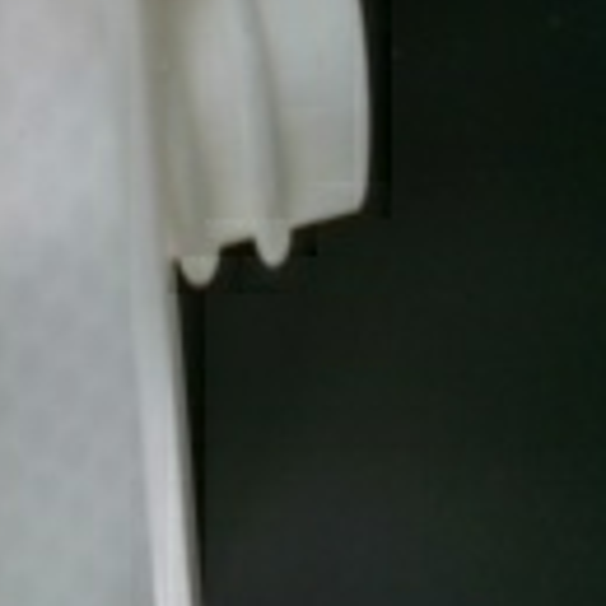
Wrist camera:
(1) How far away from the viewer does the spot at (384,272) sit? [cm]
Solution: 13.4cm
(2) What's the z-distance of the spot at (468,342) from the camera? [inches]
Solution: 5.5in
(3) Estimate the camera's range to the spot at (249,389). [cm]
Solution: 13.4cm
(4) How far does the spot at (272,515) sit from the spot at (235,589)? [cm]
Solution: 1.1cm
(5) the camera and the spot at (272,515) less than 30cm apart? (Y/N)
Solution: Y
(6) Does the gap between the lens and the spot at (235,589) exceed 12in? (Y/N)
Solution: N
